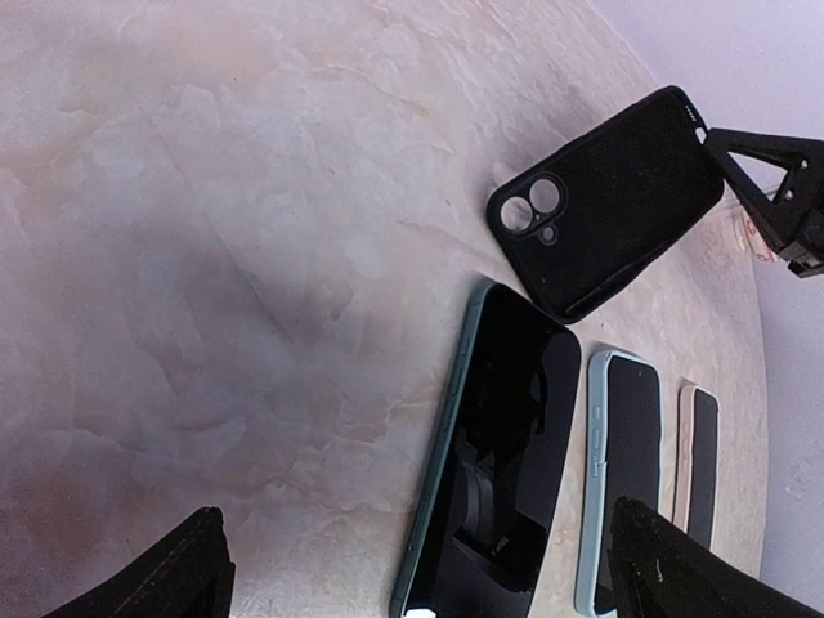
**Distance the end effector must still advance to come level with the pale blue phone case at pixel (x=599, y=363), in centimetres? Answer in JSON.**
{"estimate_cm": 13.2}

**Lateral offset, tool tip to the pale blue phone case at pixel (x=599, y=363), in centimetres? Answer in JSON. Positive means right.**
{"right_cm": 10.0}

